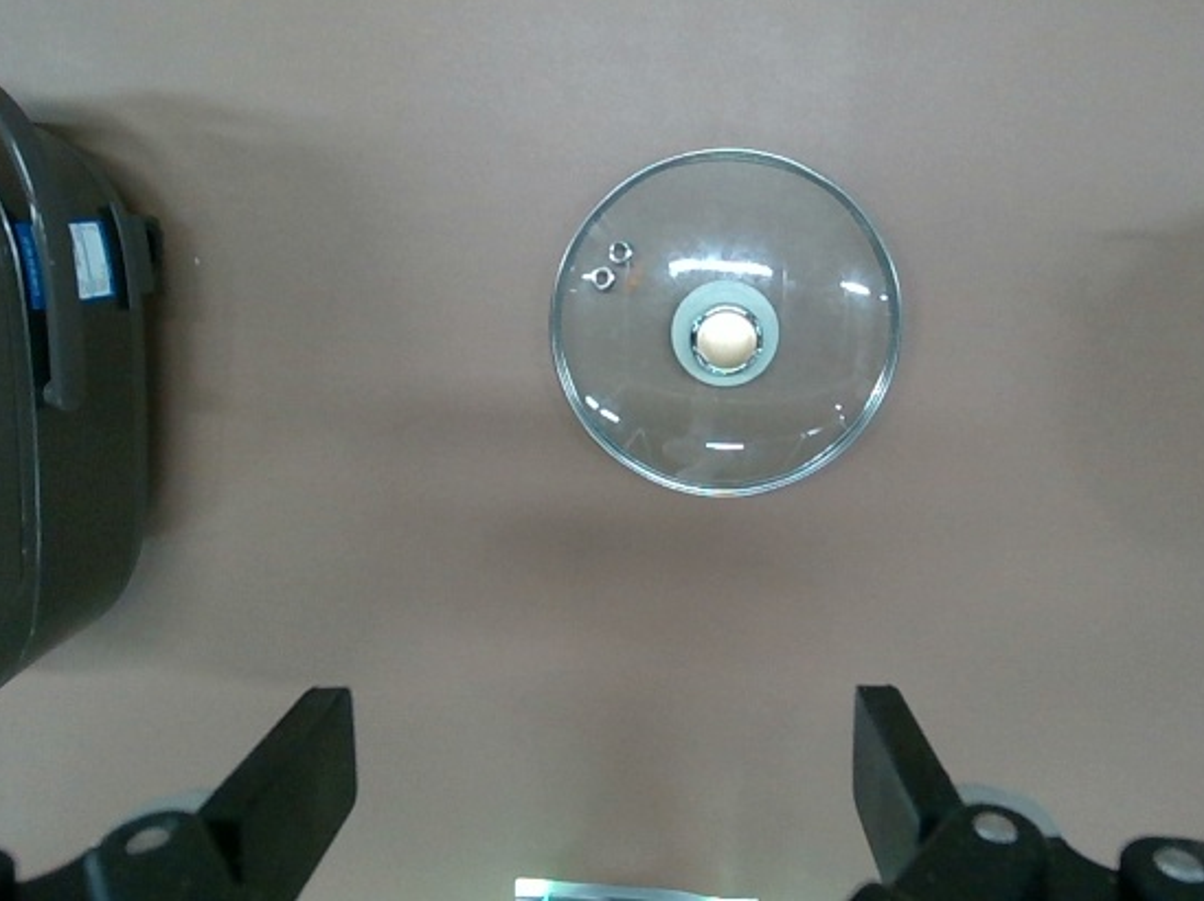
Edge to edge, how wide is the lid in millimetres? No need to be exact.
241 mm
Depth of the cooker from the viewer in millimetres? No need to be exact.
449 mm
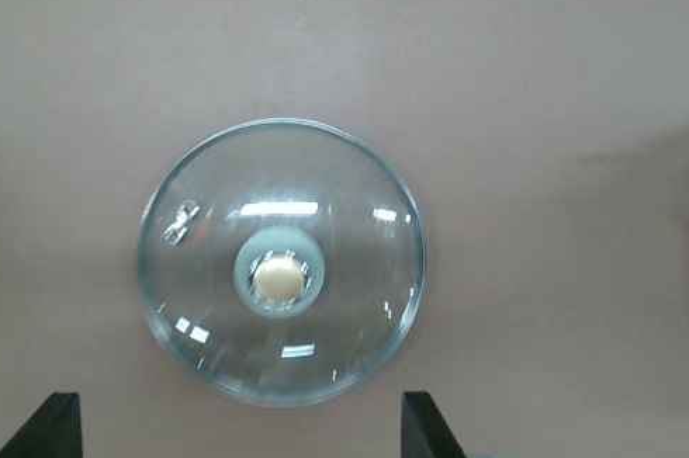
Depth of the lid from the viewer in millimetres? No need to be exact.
427 mm
